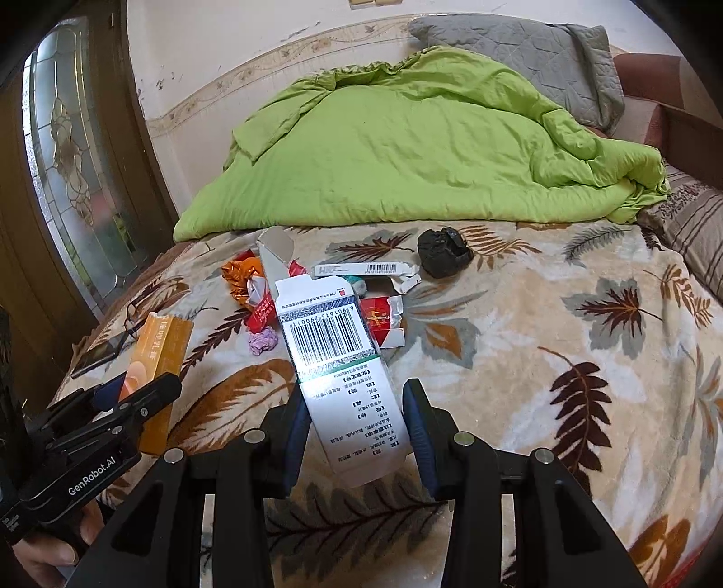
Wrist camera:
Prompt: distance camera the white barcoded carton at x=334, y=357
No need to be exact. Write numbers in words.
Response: four inches

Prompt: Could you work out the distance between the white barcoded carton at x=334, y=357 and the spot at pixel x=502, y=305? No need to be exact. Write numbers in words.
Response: nine inches

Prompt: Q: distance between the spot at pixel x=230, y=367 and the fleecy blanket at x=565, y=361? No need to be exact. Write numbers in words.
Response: thirteen inches

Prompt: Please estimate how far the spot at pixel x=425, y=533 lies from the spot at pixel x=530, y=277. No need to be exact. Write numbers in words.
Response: eleven inches

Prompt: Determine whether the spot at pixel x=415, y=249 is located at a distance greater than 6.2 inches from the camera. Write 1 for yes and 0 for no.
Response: 1

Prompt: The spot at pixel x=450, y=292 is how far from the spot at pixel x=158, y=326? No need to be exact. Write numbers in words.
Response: eleven inches

